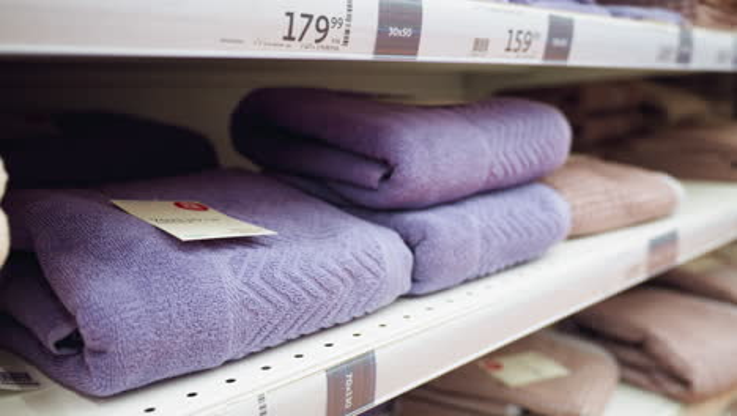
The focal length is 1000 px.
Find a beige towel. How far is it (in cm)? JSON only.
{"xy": [613, 194], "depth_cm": 107.0}
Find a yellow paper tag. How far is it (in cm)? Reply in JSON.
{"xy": [189, 219], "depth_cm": 75.0}
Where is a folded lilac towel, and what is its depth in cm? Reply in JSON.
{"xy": [399, 145], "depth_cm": 82.3}
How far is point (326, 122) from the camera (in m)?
0.865
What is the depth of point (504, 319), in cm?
85.3
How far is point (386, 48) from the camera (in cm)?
75.8
